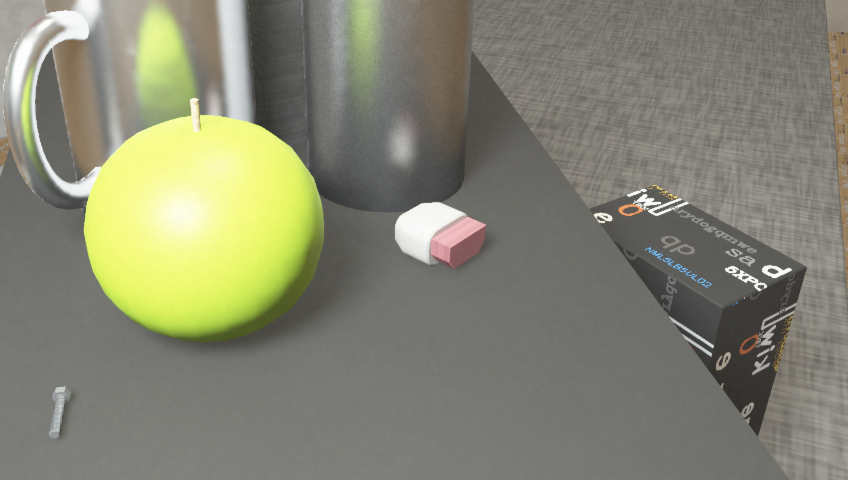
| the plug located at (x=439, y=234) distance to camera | 14.1 in |
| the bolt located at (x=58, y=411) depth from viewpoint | 11.2 in |
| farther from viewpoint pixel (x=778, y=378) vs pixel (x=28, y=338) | Pixel (x=778, y=378) |
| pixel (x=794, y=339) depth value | 26.7 in |
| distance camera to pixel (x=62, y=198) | 13.3 in |
